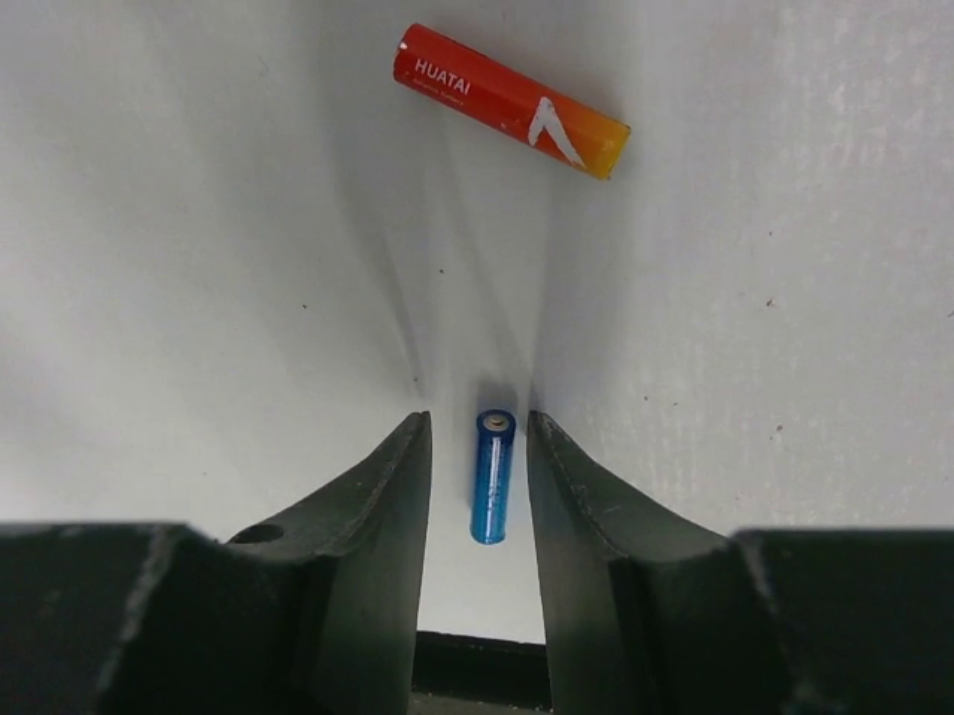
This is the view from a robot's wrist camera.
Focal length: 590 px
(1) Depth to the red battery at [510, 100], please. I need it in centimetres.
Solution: 10.1
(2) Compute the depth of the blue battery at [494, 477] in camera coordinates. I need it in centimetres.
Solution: 15.4
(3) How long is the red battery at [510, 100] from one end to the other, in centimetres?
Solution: 4.2
